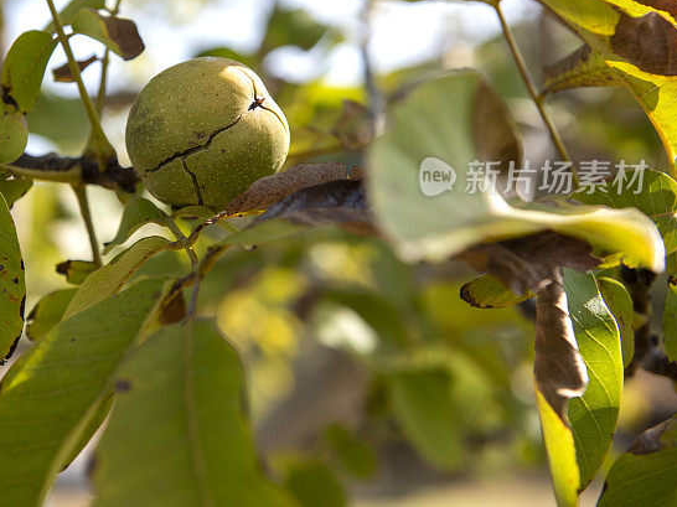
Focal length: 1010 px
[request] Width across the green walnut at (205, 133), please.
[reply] 45 mm
